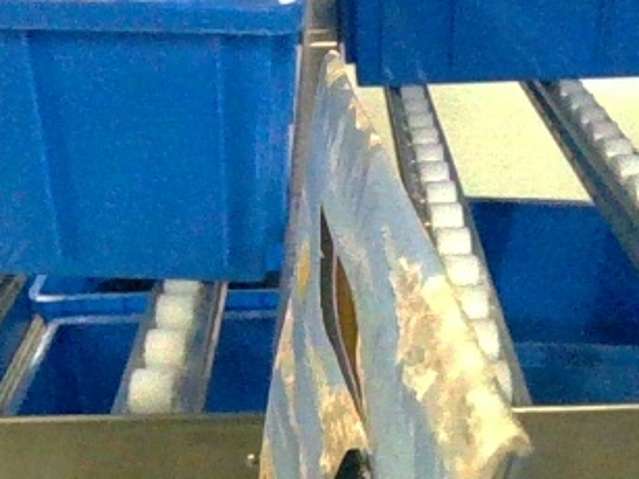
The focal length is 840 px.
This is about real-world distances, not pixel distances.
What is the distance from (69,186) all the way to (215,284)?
11.8cm

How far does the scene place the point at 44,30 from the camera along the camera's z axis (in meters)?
0.421

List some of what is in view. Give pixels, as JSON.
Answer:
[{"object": "flower gift bag", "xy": [375, 336]}]

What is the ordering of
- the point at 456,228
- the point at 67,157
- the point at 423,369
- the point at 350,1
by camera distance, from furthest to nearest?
the point at 350,1 > the point at 456,228 > the point at 67,157 > the point at 423,369

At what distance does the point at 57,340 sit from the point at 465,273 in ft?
2.406

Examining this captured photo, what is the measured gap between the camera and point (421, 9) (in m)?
0.782

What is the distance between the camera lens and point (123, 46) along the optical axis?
43.5 centimetres

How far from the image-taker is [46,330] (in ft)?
3.691

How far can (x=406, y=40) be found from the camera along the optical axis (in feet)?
2.616

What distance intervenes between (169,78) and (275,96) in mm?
57

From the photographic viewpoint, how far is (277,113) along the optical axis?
0.458 m

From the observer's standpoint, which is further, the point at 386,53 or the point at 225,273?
the point at 386,53

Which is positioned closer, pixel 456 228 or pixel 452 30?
pixel 456 228

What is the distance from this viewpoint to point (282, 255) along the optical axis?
0.501 metres

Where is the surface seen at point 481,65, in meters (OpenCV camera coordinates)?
(0.156, -0.166, 0.825)

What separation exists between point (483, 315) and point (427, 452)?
48.6cm

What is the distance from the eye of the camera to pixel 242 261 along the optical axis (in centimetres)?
49.4

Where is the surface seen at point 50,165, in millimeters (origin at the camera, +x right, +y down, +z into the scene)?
(-148, -40, 462)
